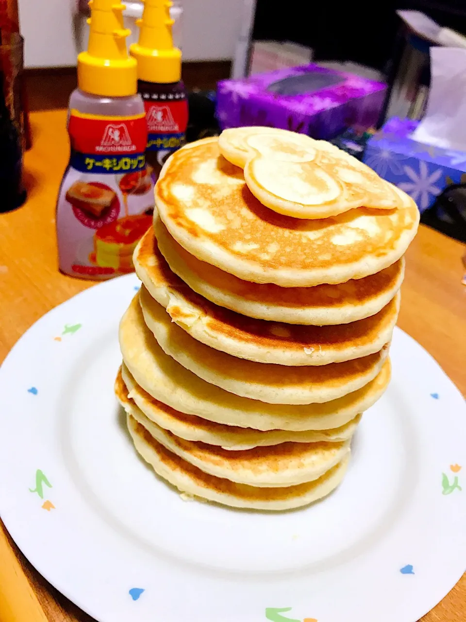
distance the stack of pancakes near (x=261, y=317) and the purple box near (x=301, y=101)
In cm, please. 41.2
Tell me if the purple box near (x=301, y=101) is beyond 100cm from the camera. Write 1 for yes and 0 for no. 0
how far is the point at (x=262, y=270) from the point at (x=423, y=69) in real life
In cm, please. 55.5
